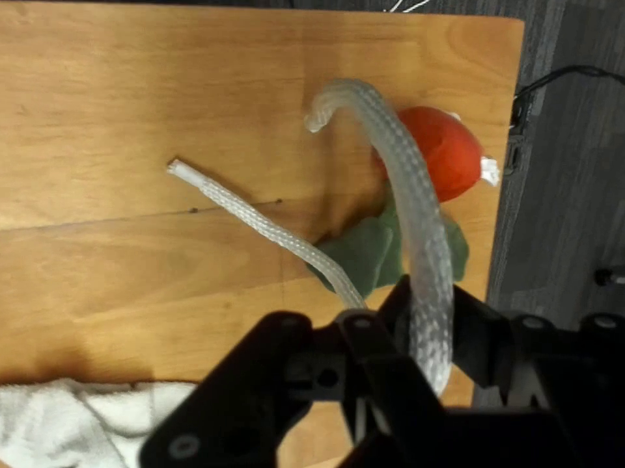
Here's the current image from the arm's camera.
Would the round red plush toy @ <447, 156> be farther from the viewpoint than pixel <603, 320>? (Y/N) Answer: Y
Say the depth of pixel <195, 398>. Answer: 0.097m
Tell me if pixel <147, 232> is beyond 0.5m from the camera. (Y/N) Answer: N
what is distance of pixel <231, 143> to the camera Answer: 0.368m
